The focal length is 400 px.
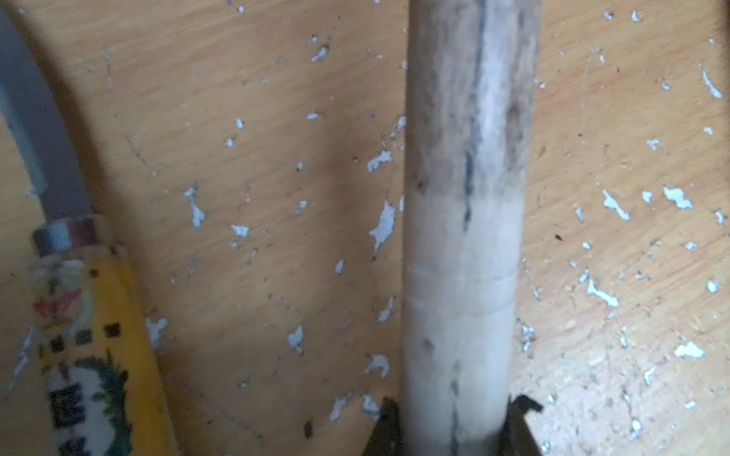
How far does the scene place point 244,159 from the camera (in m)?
0.14

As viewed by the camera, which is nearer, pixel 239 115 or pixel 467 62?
pixel 467 62

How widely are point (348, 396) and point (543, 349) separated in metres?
0.06

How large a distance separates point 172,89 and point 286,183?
45mm

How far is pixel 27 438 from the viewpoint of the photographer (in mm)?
132

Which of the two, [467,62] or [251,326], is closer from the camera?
[467,62]

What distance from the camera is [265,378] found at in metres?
0.13

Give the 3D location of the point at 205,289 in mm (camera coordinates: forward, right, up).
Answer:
(132, -45, -16)

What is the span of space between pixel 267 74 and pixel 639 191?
13.2 centimetres

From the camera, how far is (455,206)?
6.7cm

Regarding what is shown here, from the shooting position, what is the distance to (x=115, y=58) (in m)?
0.14

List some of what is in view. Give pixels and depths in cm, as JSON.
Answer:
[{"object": "held sickle", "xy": [467, 144], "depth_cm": 6.4}]

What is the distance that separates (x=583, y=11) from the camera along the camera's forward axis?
134 mm

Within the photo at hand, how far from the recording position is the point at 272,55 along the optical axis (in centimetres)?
13.8

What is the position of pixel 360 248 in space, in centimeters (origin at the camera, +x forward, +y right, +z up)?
(13.1, 0.0, -0.6)

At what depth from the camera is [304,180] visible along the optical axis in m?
0.13

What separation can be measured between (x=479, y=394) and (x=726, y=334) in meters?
0.11

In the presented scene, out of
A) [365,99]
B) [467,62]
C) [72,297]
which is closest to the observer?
[467,62]
